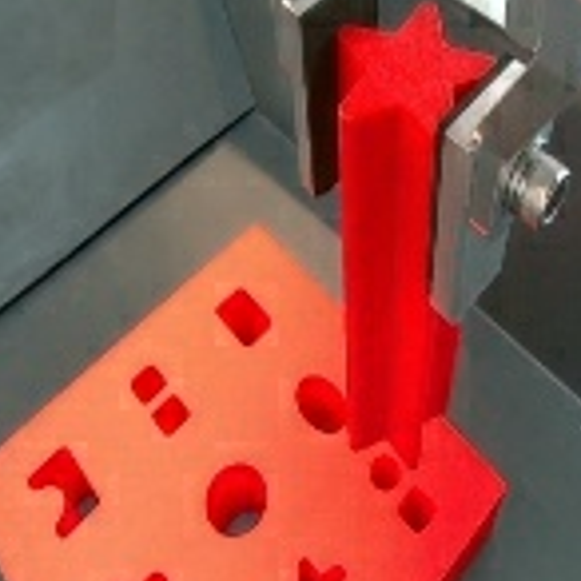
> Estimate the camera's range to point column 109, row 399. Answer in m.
0.40
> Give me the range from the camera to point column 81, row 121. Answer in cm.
54
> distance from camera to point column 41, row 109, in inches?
21
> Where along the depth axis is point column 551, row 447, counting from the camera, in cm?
41
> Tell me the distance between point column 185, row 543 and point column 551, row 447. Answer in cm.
25
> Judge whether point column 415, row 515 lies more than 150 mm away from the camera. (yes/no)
Yes
